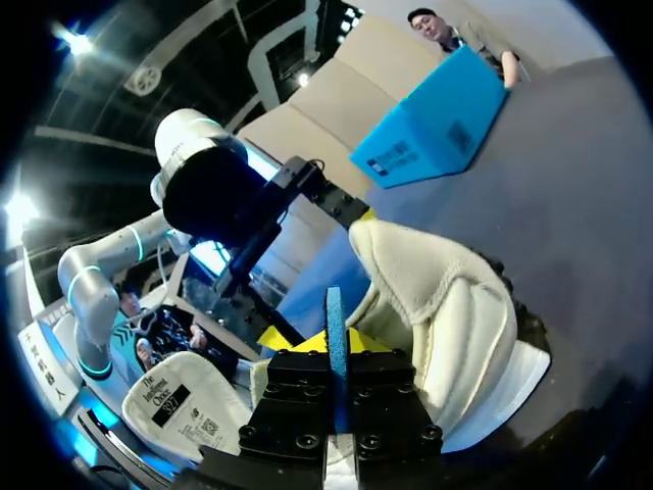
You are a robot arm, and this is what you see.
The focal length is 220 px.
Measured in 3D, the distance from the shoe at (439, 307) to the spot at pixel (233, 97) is 5.1 m.
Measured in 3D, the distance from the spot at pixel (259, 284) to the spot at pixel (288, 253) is 0.4 m.
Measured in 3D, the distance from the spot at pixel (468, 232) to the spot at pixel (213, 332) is 2.8 m.
